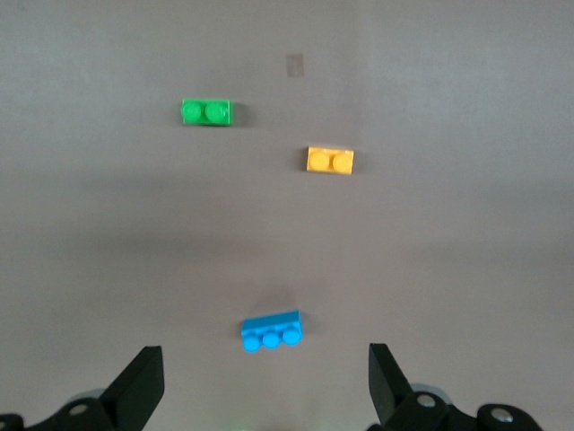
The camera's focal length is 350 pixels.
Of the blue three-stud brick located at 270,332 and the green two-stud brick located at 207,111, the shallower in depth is the green two-stud brick.
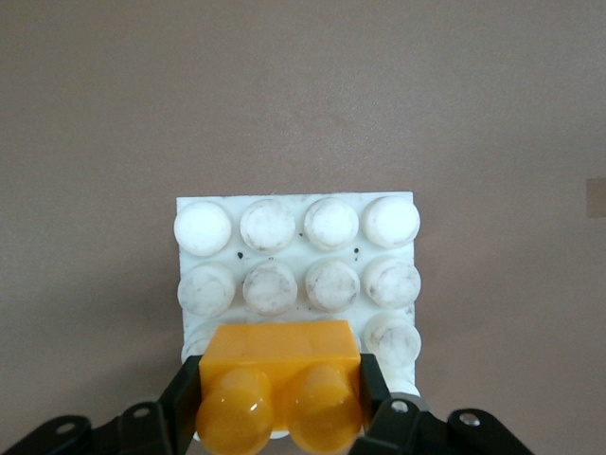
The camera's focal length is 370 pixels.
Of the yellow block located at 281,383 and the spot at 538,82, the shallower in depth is the yellow block located at 281,383.
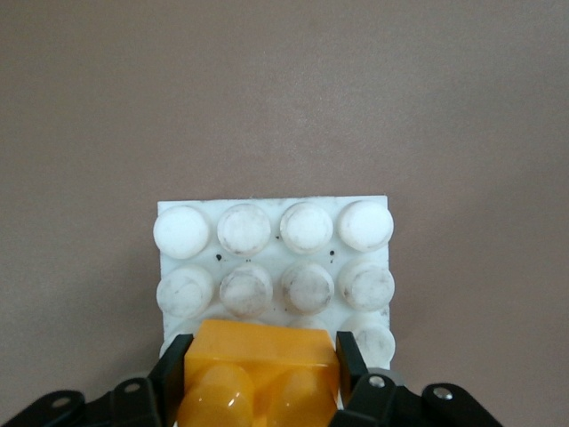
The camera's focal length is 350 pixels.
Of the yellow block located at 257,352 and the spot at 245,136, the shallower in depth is the yellow block located at 257,352.
